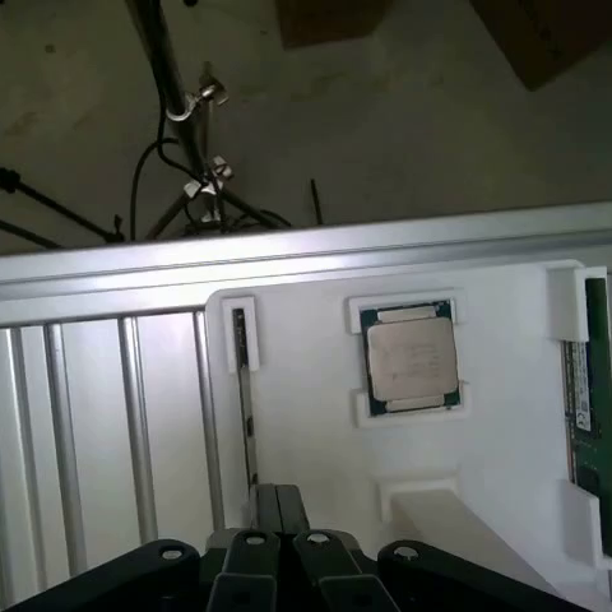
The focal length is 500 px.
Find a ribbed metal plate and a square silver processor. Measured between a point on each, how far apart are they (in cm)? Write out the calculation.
Ribbed metal plate: at (19, 455), depth ≈ 26.0 cm
Square silver processor: at (413, 366), depth ≈ 24.0 cm
Difference in the image plane ≈ 20.4 cm
Depth difference = 26.0 - 24.0 = 2.0 cm
Total distance = √(difference in the image plane² + depth difference²) = √(20.4² + 2.0²) = 20.5 cm
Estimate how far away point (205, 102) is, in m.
0.436
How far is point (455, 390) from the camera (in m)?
0.243
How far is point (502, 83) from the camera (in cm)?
110.4
